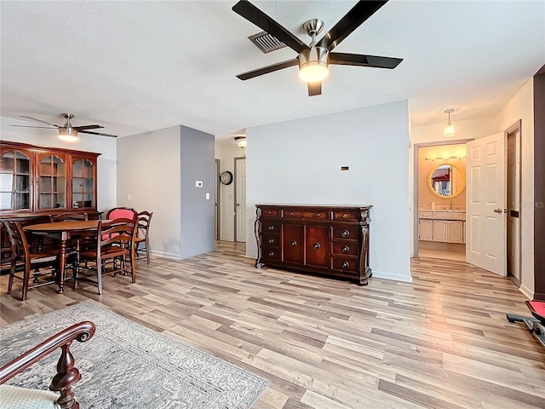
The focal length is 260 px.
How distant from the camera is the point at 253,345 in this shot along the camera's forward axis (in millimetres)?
2016

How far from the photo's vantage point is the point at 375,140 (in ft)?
12.2

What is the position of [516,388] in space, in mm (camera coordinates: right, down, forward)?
(1485, 1122, 1554)

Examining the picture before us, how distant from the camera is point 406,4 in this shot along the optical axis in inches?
68.9

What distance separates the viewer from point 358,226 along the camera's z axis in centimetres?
333

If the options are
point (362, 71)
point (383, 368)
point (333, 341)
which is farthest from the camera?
point (362, 71)

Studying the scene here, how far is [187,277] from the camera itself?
146 inches

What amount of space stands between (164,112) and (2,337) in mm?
3190

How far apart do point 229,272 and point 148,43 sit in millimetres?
3035

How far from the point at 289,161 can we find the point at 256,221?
1177 millimetres

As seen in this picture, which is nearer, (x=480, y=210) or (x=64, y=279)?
(x=64, y=279)

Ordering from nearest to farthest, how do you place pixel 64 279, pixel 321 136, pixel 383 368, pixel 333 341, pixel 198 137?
pixel 383 368, pixel 333 341, pixel 64 279, pixel 321 136, pixel 198 137

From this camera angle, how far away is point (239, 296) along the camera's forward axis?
298 centimetres

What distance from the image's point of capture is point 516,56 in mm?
2412

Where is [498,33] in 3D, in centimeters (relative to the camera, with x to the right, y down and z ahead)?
(182, -137, 205)

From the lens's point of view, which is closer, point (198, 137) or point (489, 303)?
point (489, 303)

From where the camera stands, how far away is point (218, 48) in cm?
226

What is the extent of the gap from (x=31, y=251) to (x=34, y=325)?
7.10 feet

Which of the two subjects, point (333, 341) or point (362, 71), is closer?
point (333, 341)

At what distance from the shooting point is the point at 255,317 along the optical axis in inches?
97.5

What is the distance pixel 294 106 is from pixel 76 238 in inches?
138

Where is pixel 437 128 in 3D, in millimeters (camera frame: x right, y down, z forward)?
(3014, -1394, 4668)

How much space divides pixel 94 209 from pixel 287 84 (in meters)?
4.62
